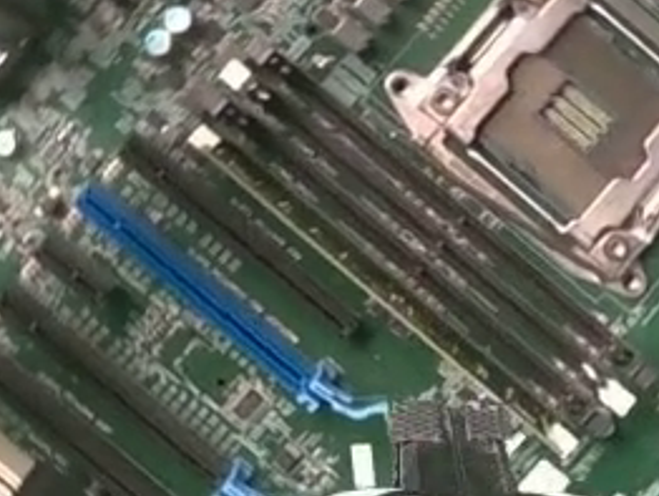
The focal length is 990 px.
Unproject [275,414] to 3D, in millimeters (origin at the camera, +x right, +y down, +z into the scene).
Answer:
(-16, 51, 322)

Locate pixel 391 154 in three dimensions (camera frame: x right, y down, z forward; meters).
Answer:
(0.019, -0.029, 0.303)

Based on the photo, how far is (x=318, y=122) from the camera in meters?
0.306

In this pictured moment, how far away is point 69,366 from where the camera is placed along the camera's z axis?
0.319 meters

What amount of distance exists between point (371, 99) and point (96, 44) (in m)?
0.087

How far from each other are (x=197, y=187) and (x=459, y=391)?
0.338 feet

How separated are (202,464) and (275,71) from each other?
0.122m

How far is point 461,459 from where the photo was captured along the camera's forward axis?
136 millimetres

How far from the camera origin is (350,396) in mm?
310

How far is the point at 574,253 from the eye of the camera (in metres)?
0.304

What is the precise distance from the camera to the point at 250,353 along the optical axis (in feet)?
1.016

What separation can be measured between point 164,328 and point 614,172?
14.8cm

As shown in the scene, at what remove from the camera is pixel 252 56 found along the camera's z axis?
0.287m

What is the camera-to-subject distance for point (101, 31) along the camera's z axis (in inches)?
12.09

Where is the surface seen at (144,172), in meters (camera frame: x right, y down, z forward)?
(-0.056, -0.023, 0.304)

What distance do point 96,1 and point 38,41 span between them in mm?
22

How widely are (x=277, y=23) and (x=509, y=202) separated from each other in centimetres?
9.1

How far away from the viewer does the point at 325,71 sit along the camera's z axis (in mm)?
305
